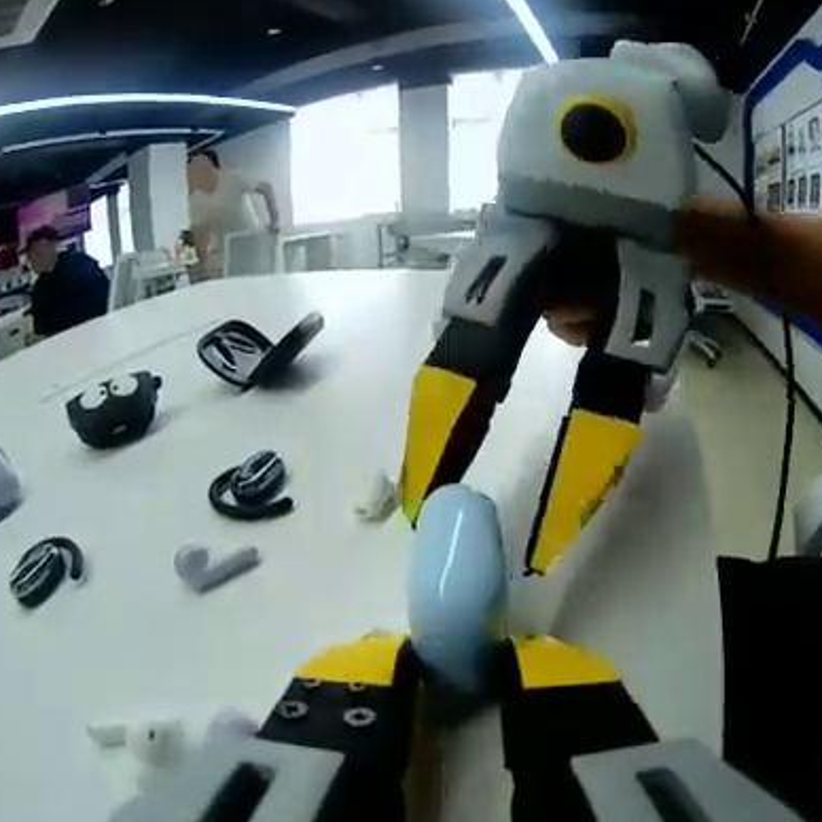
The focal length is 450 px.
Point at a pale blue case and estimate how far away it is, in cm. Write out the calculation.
Position in the image: (456, 585)
Opposite edges: (409, 595), (507, 595)
Apparent size = 507 - 409 = 98 px
Physical size ~ 2.1 cm
Depth = focal length * physical size / apparent size = 450 * 2.1 / 98 = 9.6 cm
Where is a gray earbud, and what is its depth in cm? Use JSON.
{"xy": [217, 564], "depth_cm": 14.4}
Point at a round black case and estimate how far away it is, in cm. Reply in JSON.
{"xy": [113, 409], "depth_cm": 22.9}
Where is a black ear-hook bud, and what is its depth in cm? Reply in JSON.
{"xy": [251, 486], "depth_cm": 18.5}
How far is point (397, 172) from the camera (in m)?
4.329
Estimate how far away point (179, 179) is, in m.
4.600
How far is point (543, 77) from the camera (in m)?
0.113
